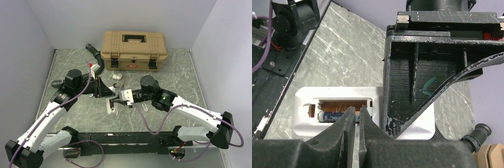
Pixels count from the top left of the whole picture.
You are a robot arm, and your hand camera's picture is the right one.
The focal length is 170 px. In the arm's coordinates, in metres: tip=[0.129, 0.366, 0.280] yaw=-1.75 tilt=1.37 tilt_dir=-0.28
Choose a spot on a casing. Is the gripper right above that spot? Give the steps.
Casing: at (307, 124)
Spot straight below the gripper: (304, 149)
Error right in the image: about -0.035 m
Error up in the image: about -0.009 m (measured in the arm's xy plane; from this camera angle, the point appears above the landing spot)
Image right, in the arm's axes = (cos(yaw), sin(yaw)) = (cos(-1.75), sin(-1.75)) = (-0.178, -0.984)
Image up, in the arm's axes = (-sin(yaw), cos(yaw)) = (0.984, -0.178)
Move = error right * image right + error up * image up = -0.035 * (-0.178, -0.984) + (-0.009) * (0.984, -0.178) = (-0.003, 0.036) m
Goal = tip + move = (0.129, 0.366) + (-0.003, 0.036) = (0.126, 0.402) m
Distance to move = sqrt((-0.003)^2 + 0.036^2) = 0.036 m
Lined up (within 0.02 m)? 0.036 >= 0.02, so no
